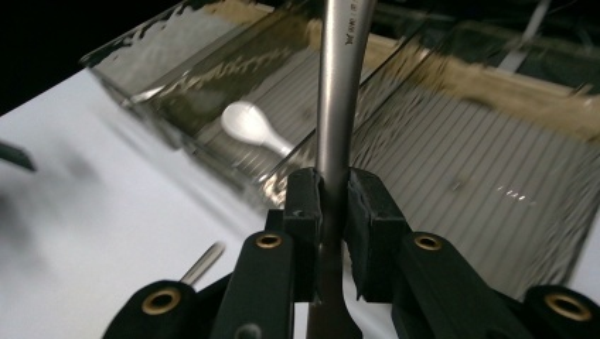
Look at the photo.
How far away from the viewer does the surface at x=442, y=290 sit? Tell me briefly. Estimated at 5.4 cm.
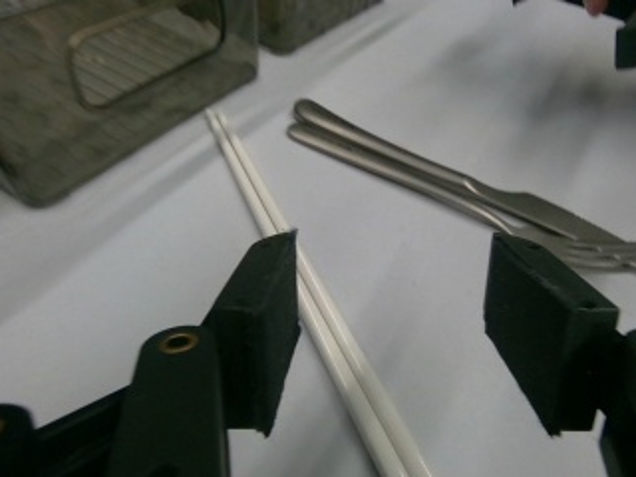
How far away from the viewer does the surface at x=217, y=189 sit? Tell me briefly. Estimated at 20.9 cm.
